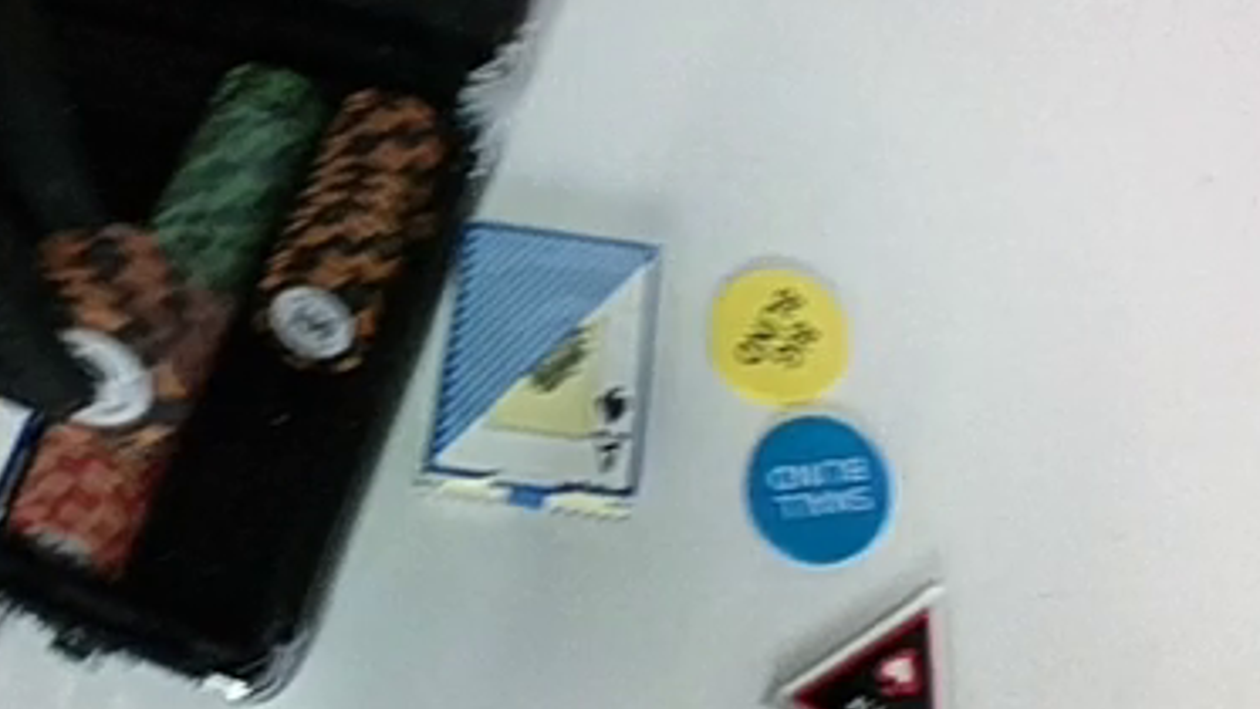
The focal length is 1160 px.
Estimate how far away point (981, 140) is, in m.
0.426
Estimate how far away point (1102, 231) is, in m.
0.412
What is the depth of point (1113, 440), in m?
0.380
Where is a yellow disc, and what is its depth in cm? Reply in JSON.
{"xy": [778, 332], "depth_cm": 38.9}
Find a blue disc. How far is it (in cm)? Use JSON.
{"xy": [815, 484], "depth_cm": 36.9}
